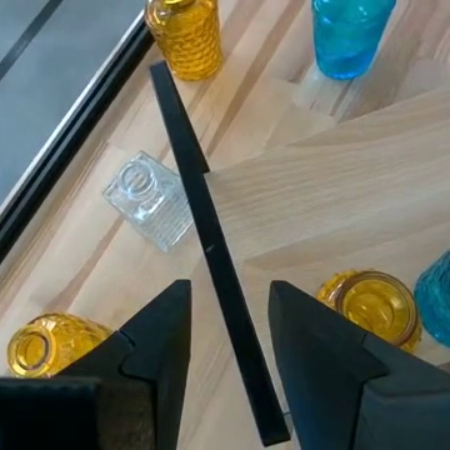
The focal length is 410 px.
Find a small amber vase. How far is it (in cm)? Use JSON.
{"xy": [180, 19], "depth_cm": 37.4}
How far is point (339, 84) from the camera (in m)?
0.407
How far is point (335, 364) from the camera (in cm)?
6.7
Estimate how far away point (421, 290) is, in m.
0.270
